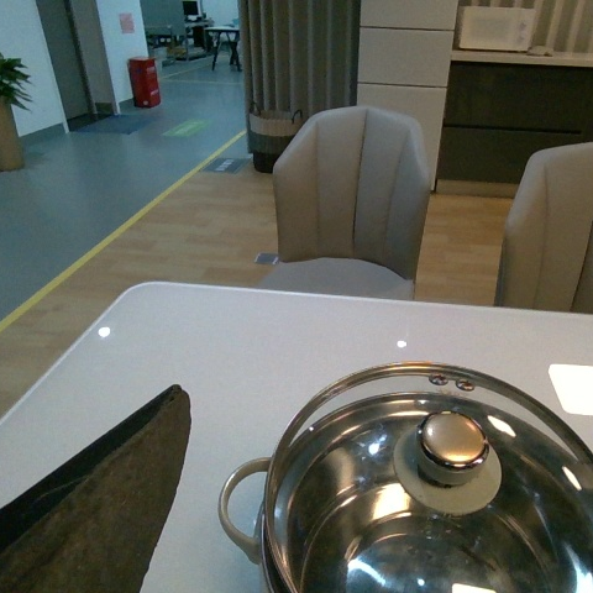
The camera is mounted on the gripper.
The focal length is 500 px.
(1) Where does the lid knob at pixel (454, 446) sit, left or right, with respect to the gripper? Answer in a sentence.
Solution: Measured against the claw, the lid knob at pixel (454, 446) lies right.
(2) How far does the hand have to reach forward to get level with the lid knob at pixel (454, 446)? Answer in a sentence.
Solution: The forward offset of the lid knob at pixel (454, 446) from the gripper's fingertips along the gripper's pointing direction is 14.0 centimeters.
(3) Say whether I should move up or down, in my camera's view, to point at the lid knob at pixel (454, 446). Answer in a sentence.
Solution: In my own camera frame, to point at the lid knob at pixel (454, 446) I have to go down.
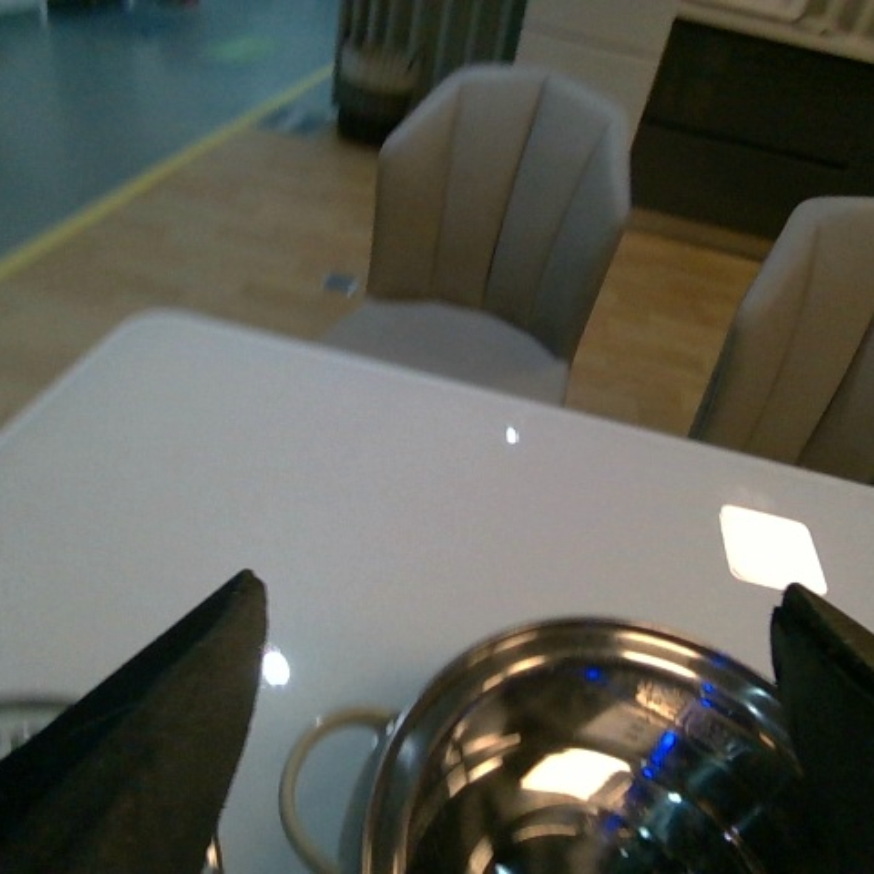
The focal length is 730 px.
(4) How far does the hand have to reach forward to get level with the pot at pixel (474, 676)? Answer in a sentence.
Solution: The forward offset of the pot at pixel (474, 676) from the gripper's fingertips along the gripper's pointing direction is 15.8 centimeters.
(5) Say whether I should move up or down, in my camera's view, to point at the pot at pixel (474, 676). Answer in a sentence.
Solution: In my own camera frame, to point at the pot at pixel (474, 676) I have to go down.
